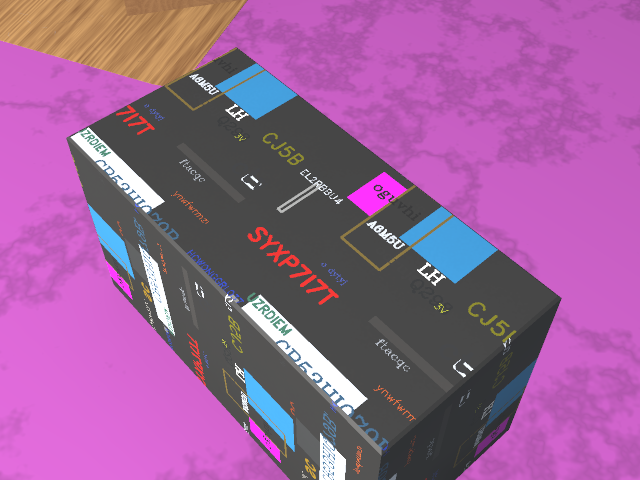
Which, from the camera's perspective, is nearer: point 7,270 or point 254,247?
point 254,247

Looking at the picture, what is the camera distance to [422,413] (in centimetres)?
17.9

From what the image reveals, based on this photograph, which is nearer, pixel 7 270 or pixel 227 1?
pixel 7 270

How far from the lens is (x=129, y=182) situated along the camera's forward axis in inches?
8.69

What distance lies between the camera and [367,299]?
19.8 cm

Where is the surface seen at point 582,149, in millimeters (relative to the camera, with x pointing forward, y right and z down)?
(329, 103, -36)

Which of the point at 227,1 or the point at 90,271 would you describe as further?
the point at 227,1

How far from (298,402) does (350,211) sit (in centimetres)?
5.0

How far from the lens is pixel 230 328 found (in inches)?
8.21

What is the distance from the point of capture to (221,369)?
0.775ft

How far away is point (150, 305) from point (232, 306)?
71mm

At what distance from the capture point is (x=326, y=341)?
190 millimetres

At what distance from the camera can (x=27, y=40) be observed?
1.214 feet

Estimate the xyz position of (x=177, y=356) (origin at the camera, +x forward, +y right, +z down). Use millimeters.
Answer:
(270, -46, 38)

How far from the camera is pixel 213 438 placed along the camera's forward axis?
25.2 centimetres

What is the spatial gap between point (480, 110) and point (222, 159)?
0.152m

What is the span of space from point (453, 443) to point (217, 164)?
96 mm

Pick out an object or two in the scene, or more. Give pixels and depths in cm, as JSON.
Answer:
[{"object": "box", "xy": [309, 279], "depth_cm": 20.1}]
